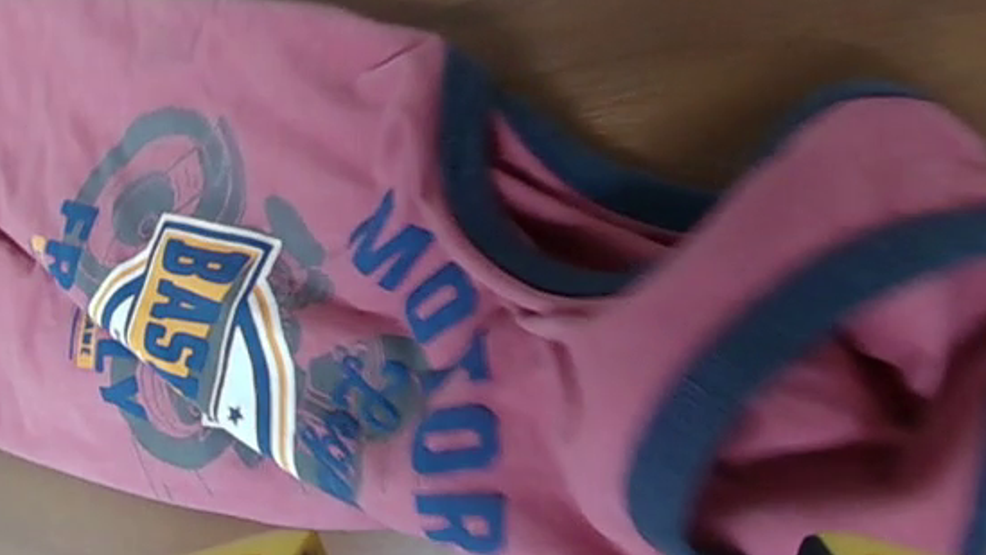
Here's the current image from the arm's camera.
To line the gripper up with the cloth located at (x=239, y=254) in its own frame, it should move 5.1 inches to the left and 2.4 inches down.
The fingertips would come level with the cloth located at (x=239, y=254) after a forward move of 6.3 inches.
